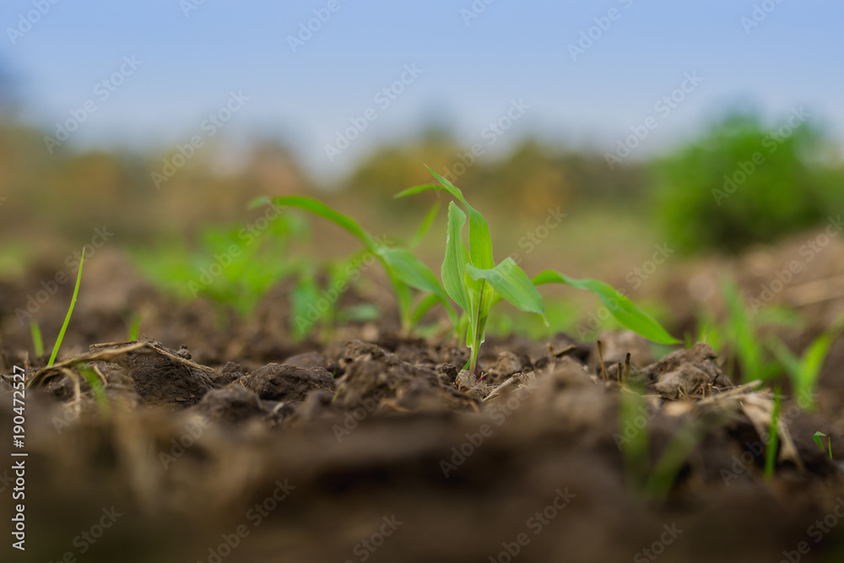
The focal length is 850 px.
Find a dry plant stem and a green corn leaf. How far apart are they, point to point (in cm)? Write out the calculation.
Dry plant stem: pixel (105, 355), depth ~ 34.3 cm
Green corn leaf: pixel (614, 305), depth ~ 39.8 cm
Gap across the image ~ 21.7 cm
Depth gap = 39.8 - 34.3 = 5.5 cm
Distance = sqrt(gap across the image**2 + depth gap**2) = sqrt(21.7**2 + 5.5**2) = 22.4 cm
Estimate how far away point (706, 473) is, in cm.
28.3
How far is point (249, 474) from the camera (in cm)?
25.5
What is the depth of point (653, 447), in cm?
28.0
